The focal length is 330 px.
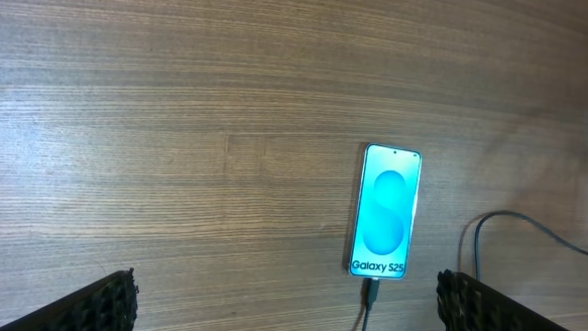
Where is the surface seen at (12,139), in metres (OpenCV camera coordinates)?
(-0.240, -0.022, 0.276)

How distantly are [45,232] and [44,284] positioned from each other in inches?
1.79

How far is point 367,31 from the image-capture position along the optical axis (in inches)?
14.37

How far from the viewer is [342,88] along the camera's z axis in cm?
35.7

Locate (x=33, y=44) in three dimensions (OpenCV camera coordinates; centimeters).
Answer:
(-22.5, -10.4, 28.1)

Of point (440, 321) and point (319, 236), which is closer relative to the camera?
point (319, 236)

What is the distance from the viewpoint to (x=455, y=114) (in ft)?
1.302

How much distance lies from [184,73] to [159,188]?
0.368ft

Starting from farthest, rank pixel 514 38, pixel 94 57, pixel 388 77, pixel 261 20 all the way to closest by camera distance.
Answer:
pixel 514 38 → pixel 388 77 → pixel 261 20 → pixel 94 57

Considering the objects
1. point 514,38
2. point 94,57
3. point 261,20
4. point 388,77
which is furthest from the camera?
point 514,38

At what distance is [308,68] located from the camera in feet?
1.138

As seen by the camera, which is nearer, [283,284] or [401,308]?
[283,284]

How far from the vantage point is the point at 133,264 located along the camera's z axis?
0.302 m

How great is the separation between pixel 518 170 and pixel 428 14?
23.2 cm

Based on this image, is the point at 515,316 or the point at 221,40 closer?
the point at 515,316

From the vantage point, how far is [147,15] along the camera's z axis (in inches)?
12.00

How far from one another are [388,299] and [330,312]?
73mm

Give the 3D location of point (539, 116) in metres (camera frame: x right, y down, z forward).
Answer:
(0.328, -0.065, 0.434)

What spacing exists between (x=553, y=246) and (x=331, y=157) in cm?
34.9

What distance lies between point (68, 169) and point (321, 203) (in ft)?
0.792

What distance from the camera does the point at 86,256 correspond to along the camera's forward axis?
0.292 metres

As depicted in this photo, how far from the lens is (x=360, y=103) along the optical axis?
36.3 centimetres

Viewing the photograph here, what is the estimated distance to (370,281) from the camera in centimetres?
36.6
